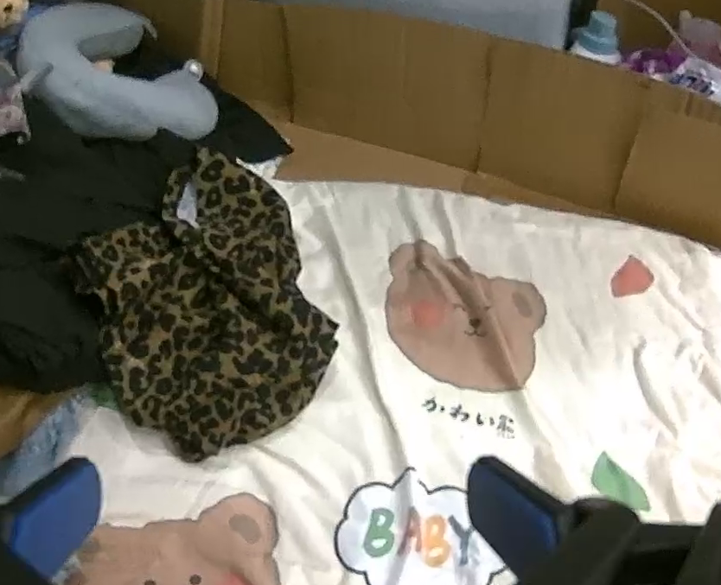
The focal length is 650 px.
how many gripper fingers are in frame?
Two
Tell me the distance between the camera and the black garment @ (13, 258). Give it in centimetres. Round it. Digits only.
54
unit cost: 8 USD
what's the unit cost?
The unit cost is 8 USD.
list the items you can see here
A leopard-print garment, black fabric, a grey neck pillow, a printed cream cloth, cardboard, a bottle with a blue cap and two gripper fingers.
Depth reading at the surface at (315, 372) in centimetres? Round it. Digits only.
62
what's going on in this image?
A gripper is over a cream cloth with cartoon prints, with clothing piled on the left and cardboard walls behind.
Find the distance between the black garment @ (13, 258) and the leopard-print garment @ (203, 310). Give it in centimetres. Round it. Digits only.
19
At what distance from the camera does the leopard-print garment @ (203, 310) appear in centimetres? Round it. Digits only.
62
